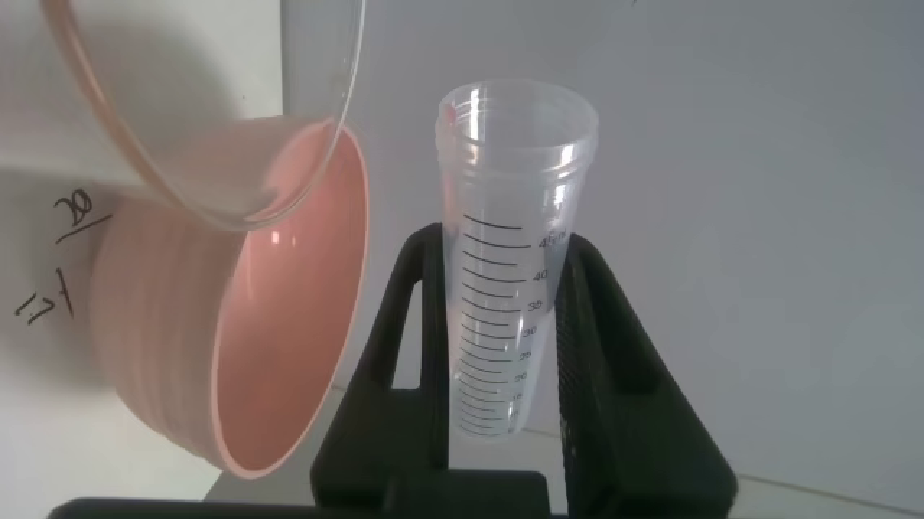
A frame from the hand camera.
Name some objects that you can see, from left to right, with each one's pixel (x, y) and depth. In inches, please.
1. clear glass container: [227, 113], 9.3 in
2. pink bowl: [228, 346], 9.3 in

